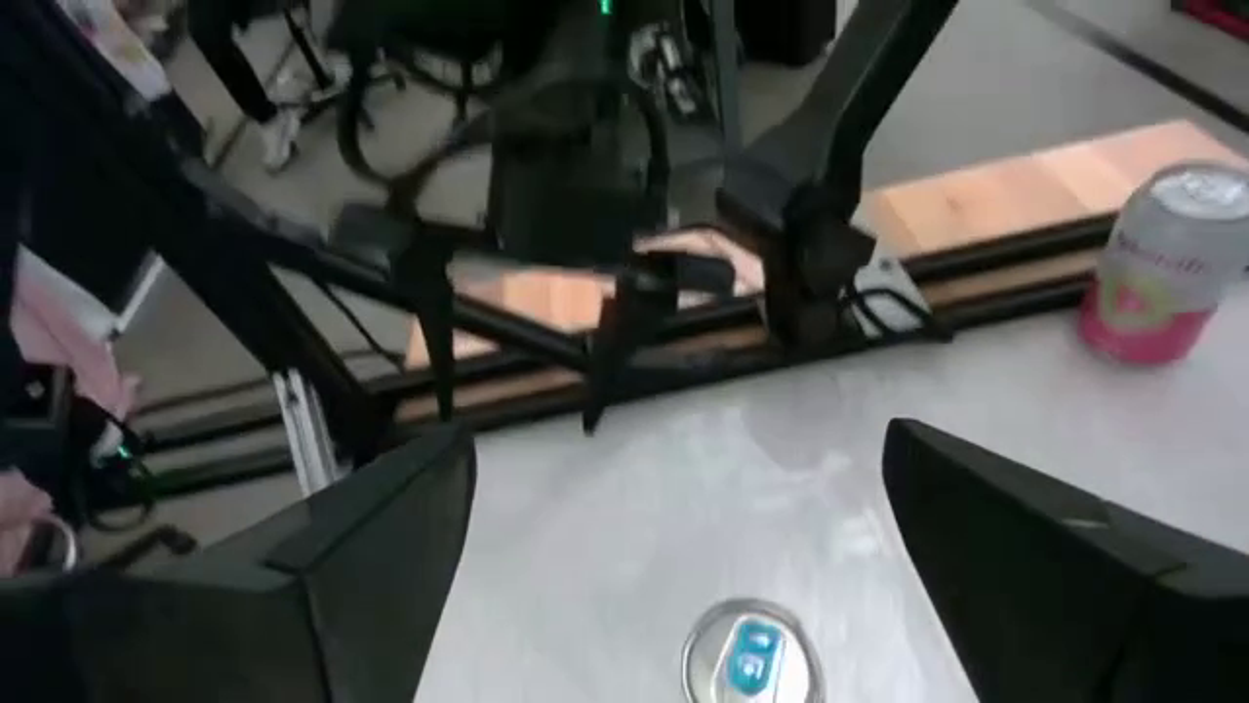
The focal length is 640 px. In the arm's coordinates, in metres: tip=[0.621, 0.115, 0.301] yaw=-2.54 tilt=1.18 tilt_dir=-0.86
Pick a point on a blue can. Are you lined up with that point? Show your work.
Blue can: pixel (752, 657)
Where the gripper would land, going straight down: below the picture
Error right in the picture ≈ -0.002 m
Error up in the picture ≈ 0.023 m
Picture right, in the arm's axes = (cos(yaw), sin(yaw)) = (cos(-2.54), sin(-2.54)) = (-0.824, -0.566)
Picture up, in the arm's axes = (-sin(yaw), cos(yaw)) = (0.566, -0.824)
Move = error right × picture right + error up × picture up = -0.002 × (-0.824, -0.566) + 0.023 × (0.566, -0.824) = (0.015, -0.018) m
Goal = tip + move = (0.621, 0.115) + (0.015, -0.018) = (0.636, 0.097) m
Distance to move = √(0.015² + (-0.018)²) = 0.023 m
Lined up (within 0.02 m)? 0.023 ≥ 0.02, so no
